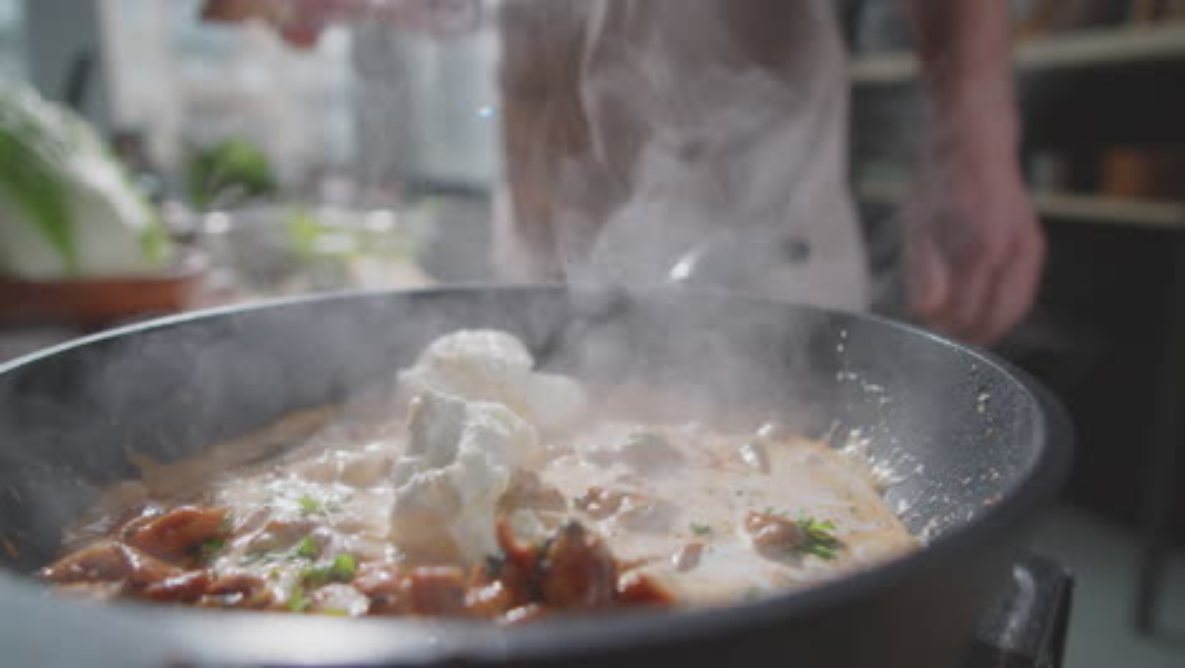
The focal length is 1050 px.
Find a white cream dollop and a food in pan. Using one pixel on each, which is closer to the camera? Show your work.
White cream dollop: pixel (495, 378), depth ~ 30.7 cm
Food in pan: pixel (489, 507), depth ~ 25.1 cm
Comparison: 25.1 < 30.7
Closer: food in pan
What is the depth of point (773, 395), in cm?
34.5
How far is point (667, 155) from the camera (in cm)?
42.3
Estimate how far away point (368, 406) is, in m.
0.354
